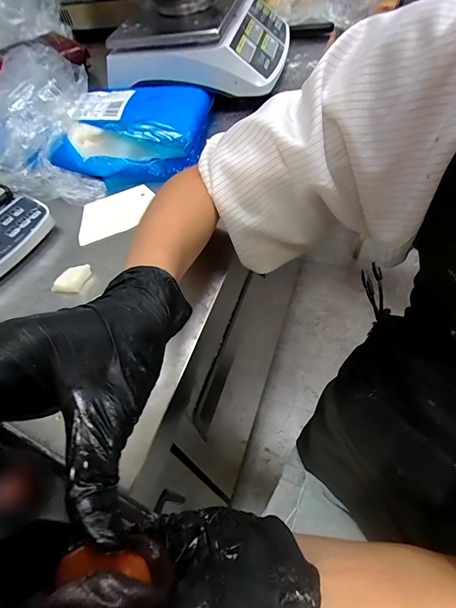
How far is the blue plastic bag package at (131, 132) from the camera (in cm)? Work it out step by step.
Edge pixels: (52, 149), (206, 132)
Real span: about 24.9 cm
Span in pixels = sqrt((206 - 52)^2 + (149 - 132)^2) = 155 px
Focal length: about 350 px
Depth = focal length * real span / span in pixels = 350 * 24.9 / 155 = 56.2 cm
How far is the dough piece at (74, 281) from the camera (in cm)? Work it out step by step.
Edge pixels: (51, 290), (89, 265)
Real span: about 5.4 cm
Span in pixels = sqrt((89 - 51)^2 + (290 - 265)^2) = 45 px
Depth = focal length * real span / span in pixels = 350 * 5.4 / 45 = 42.0 cm
